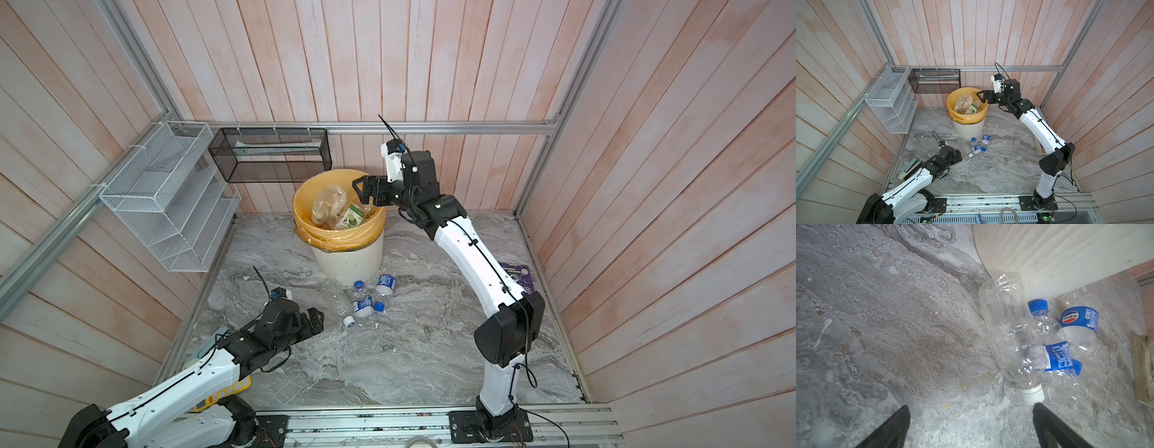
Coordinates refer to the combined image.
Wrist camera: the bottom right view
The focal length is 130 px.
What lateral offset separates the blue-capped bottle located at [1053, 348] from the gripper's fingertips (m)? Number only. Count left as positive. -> -0.134
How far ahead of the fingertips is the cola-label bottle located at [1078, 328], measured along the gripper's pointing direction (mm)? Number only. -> 140
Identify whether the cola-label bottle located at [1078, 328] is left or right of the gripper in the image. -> right
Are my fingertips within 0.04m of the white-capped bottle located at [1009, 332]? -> No
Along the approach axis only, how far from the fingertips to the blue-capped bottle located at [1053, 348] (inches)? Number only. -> 4.3
